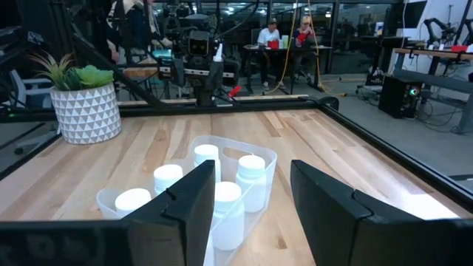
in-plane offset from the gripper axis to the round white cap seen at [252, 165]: 1.1 cm right, then 9.4 cm down.
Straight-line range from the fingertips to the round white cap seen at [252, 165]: 20.8 cm.
